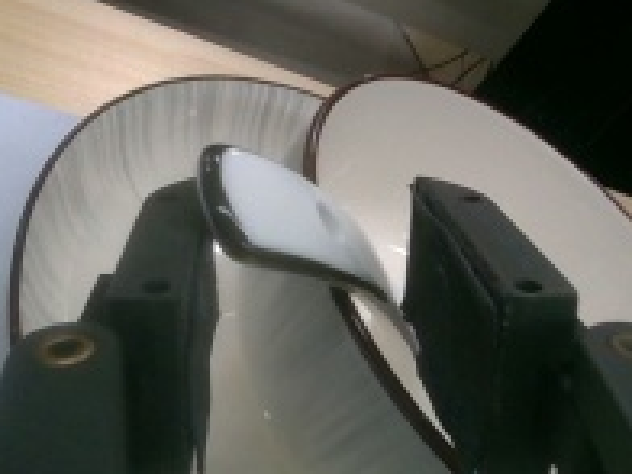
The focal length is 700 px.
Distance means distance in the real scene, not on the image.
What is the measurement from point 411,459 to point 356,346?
0.018m

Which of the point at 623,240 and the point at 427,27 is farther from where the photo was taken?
the point at 427,27

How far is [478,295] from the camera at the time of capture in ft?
0.249

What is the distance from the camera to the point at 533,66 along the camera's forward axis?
4.205ft

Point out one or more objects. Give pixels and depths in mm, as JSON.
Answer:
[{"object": "white ceramic spoon handle", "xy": [288, 230], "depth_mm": 88}]

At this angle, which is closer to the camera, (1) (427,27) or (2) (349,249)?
(2) (349,249)

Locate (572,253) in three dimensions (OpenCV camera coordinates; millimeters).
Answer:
(64, 4, 184)

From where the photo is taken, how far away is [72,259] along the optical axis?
0.153 m

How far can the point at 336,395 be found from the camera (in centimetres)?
11.0

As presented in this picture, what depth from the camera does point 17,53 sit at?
240 millimetres

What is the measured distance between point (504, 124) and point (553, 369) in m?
0.121

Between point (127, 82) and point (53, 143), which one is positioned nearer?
point (53, 143)

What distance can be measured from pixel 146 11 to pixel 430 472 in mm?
1586

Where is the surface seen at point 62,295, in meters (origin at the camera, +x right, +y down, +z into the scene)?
(-0.055, 0.013, 0.147)

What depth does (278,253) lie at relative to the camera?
0.276 ft

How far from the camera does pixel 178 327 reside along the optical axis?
7.1 cm

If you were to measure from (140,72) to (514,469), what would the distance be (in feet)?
0.767

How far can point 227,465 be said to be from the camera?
0.156 metres
